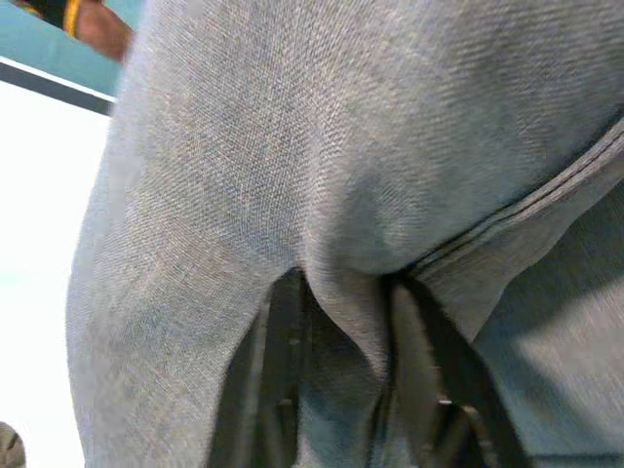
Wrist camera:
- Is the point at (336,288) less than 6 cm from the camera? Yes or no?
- no
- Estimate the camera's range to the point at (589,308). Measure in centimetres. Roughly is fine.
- 11 cm
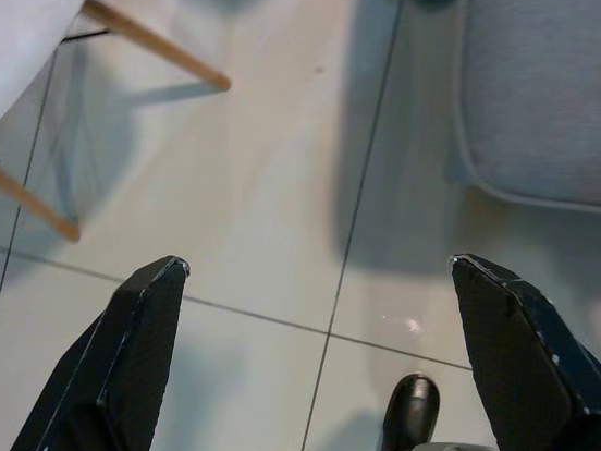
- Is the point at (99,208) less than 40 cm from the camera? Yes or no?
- no
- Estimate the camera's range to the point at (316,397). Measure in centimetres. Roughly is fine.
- 71 cm
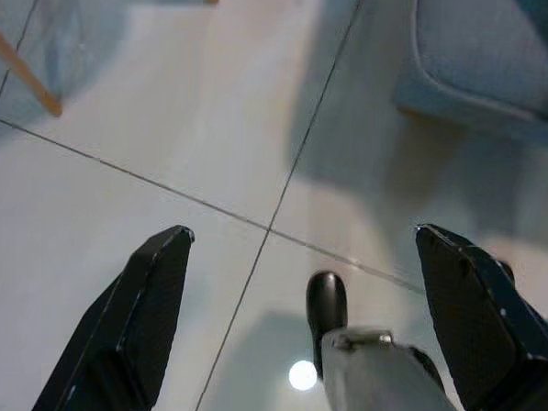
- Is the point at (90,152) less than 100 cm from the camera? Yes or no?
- yes
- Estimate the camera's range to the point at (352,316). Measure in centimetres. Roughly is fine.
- 67 cm
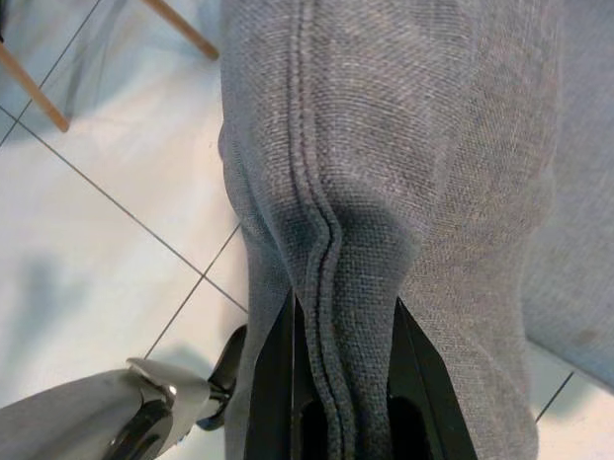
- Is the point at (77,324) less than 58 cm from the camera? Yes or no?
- no
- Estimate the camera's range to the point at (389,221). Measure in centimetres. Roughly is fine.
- 7 cm
